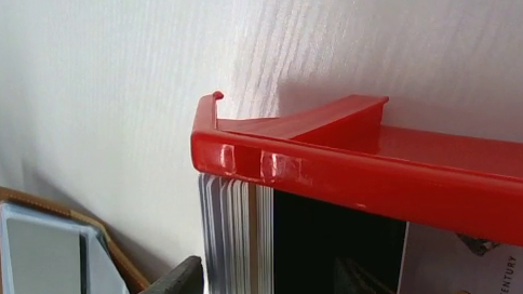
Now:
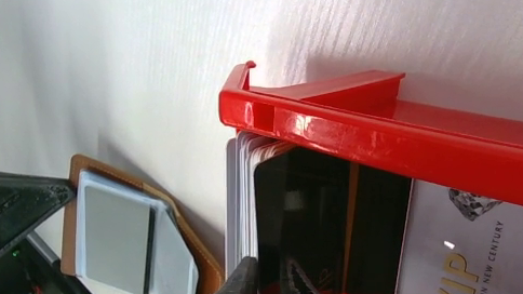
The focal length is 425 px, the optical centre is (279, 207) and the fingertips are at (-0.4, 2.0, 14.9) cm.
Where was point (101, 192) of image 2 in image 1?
[24, 224]
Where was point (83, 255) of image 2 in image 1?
[12, 292]
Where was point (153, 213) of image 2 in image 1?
[84, 241]
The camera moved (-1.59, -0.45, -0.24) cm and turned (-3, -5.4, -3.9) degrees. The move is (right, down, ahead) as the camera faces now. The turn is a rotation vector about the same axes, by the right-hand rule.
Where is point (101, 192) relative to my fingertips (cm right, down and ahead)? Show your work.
Same point in image 1: (24, 224)
Lens distortion: small, but the shift is too small to rely on once the turn is undone
Estimated depth: about 29.2 cm
Right of the camera: about -12.4 cm
Down from the camera: about -1.0 cm
Offset = (right, down, depth) - fingertips = (-12.4, -1.0, 29.2) - (-0.4, 2.0, 14.9) = (-12.0, -3.0, 14.3) cm
Between the fingers? no
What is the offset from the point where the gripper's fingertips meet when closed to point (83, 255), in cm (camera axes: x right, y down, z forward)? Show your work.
Same point in image 1: (12, 292)
Lens distortion: small, but the shift is too small to rely on once the turn is undone
Estimated depth: about 32.0 cm
Right of the camera = (x - centre x) * depth / focal length = (83 - 279) * 32.0 / 425 = -14.8 cm
Down from the camera = (y - centre y) * depth / focal length = (255 - 207) * 32.0 / 425 = 3.6 cm
Offset = (right, down, depth) - fingertips = (-14.8, 3.6, 32.0) - (-0.4, 2.0, 14.9) = (-14.4, 1.6, 17.1) cm
Between the fingers? no
